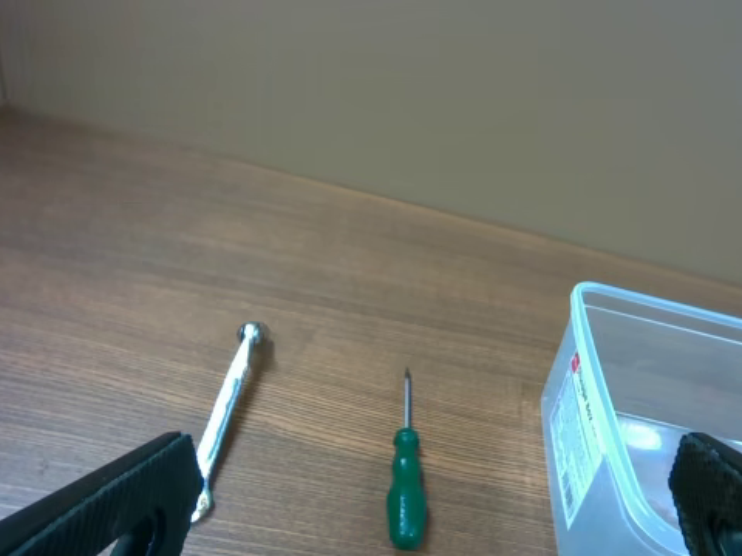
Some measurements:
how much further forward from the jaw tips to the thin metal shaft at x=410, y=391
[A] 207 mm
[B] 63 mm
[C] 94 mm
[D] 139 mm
[A]
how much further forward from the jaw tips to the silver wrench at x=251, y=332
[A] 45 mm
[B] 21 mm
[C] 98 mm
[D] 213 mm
[D]
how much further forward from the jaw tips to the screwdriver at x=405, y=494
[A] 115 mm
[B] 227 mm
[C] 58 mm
[A]
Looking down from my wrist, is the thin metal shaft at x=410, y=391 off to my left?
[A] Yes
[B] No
[A]
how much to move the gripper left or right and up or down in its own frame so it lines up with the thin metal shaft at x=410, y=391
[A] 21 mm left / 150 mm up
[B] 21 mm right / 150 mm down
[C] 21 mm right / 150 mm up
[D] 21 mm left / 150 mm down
[D]
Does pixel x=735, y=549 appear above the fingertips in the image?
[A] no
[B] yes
[A]
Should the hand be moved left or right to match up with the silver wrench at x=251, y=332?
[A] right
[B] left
[B]
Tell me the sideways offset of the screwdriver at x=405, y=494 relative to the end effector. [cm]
1.8 cm left
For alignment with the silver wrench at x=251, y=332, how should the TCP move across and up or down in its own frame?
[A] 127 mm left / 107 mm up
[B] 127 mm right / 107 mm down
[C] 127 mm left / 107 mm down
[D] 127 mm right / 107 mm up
[C]
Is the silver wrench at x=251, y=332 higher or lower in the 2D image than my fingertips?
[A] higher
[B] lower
[A]
